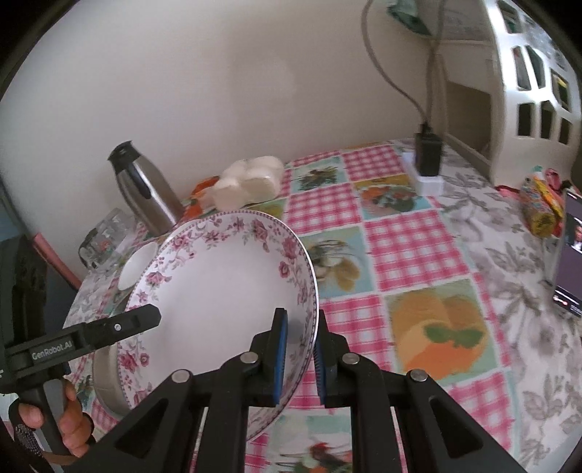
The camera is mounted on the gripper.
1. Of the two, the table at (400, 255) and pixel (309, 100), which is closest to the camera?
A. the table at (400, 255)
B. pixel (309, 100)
A. the table at (400, 255)
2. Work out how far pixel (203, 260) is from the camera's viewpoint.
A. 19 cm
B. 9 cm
A. 19 cm
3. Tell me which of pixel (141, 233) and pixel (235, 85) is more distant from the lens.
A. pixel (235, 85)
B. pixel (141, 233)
B. pixel (141, 233)
